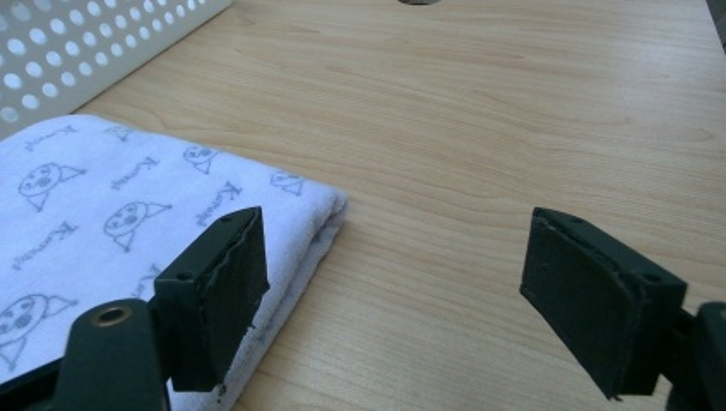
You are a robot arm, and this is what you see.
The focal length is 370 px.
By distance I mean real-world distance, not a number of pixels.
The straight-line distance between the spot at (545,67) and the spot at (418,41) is 10.2 centimeters.
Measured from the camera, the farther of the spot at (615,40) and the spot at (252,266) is the spot at (615,40).
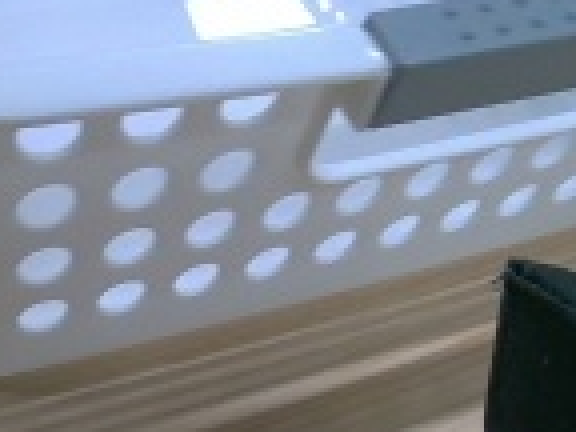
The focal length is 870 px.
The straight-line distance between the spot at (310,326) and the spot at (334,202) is 3.9 centimeters.
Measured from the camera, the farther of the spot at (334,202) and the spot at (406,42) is the spot at (334,202).
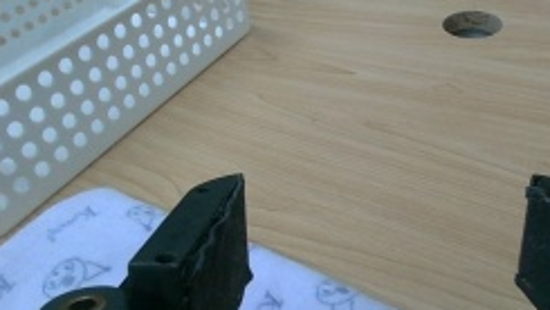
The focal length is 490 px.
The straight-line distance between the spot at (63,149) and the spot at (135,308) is 27.8 centimeters.
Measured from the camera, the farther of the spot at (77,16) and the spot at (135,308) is the spot at (77,16).
